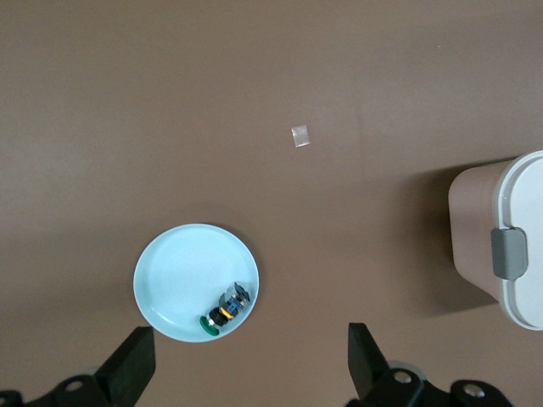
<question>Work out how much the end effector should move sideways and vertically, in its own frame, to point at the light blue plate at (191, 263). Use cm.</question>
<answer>left: 11.8 centimetres / down: 5.4 centimetres</answer>
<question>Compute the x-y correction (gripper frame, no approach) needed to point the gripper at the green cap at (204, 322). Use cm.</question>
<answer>left: 9.4 centimetres / down: 14.0 centimetres</answer>
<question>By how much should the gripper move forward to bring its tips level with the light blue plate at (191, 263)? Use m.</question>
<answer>0.338 metres</answer>
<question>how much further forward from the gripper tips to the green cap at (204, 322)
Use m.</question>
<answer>0.317 metres</answer>
